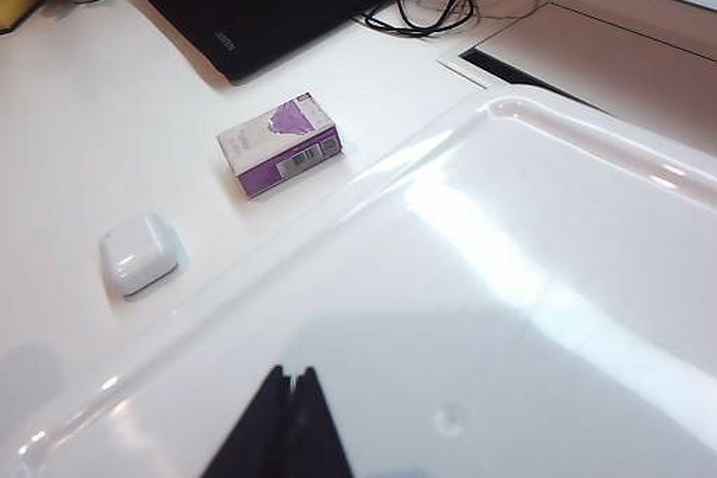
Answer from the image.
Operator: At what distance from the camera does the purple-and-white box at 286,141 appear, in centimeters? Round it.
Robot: 43 centimeters
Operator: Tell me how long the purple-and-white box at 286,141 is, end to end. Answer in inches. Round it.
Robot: 3 inches
